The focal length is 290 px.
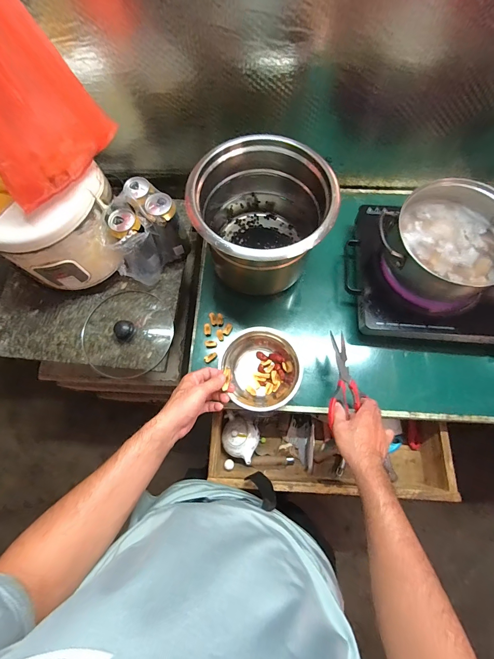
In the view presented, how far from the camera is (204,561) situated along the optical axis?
270 mm

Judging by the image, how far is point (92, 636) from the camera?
0.19 metres

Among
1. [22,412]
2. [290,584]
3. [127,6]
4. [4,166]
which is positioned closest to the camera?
[290,584]

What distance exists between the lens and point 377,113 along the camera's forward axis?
0.63 m

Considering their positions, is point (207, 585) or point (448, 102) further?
point (448, 102)

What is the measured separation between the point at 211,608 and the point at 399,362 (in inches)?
22.88

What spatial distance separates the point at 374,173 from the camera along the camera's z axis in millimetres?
759

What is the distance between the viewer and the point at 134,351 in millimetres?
682

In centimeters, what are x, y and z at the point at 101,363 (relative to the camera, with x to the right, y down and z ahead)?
(-33.5, 7.9, 67.9)

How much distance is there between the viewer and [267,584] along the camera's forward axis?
27.5 centimetres

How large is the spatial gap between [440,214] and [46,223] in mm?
765

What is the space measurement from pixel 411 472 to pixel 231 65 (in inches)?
37.99

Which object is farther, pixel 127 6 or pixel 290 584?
pixel 127 6

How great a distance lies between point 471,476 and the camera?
136.7cm

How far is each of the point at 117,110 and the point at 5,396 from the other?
62.27 inches

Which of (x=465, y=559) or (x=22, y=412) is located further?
(x=22, y=412)

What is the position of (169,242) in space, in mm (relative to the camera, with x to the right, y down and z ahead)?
(-178, -199, 673)

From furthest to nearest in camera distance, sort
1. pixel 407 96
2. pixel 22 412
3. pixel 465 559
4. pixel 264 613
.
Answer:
1. pixel 22 412
2. pixel 465 559
3. pixel 407 96
4. pixel 264 613

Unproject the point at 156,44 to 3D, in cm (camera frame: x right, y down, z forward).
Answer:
(-16.3, -51.4, 52.9)

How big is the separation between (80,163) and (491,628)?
2.13 m

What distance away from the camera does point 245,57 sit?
1.756 ft

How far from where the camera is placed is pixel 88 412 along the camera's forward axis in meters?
1.59

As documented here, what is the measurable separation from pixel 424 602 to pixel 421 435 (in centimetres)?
47.7
